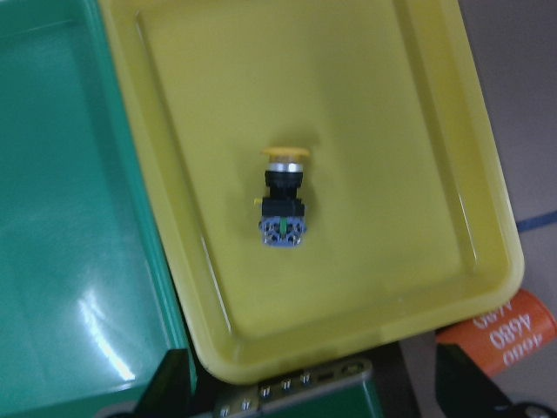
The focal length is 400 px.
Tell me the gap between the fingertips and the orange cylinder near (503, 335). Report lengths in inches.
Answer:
8.6 inches
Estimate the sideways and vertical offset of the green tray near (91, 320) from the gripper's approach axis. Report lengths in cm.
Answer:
16.4 centimetres to the left / 5.0 centimetres down
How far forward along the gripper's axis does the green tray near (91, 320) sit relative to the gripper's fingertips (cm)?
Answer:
16.0 centimetres
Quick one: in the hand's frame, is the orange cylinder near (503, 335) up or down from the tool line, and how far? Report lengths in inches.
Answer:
2.1 inches down
